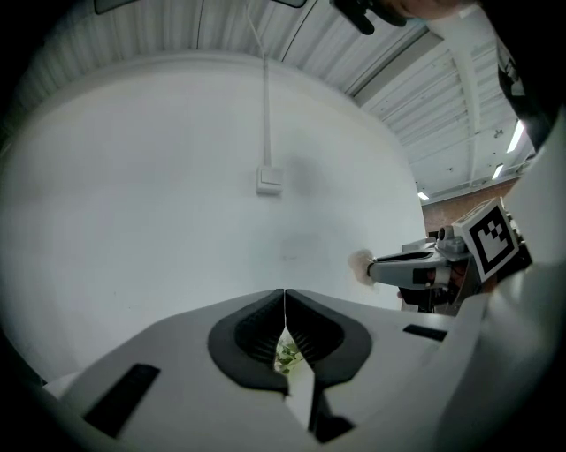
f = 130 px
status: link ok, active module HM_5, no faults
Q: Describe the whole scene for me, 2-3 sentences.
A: The camera looks past a pair of dark gripper fingers at a large white wall under a pale corrugated ceiling. On the right there's another piece of equipment carrying a black-and-white square marker, with lit ceiling lights and a brownish wall further back. The fisheye lens leaves the corners of the image dark.
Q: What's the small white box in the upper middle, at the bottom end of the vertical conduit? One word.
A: Switch
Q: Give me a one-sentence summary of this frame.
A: A wide-angle view past a dark gripper shows a white wall with a switch-like box on it, a corrugated ceiling above, and another device with a black-and-white marker on the right.
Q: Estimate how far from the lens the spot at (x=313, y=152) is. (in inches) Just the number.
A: 22.4
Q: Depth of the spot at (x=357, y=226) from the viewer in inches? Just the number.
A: 23.9
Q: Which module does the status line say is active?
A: HM_5
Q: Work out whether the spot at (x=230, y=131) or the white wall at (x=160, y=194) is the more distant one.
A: spot at (x=230, y=131)
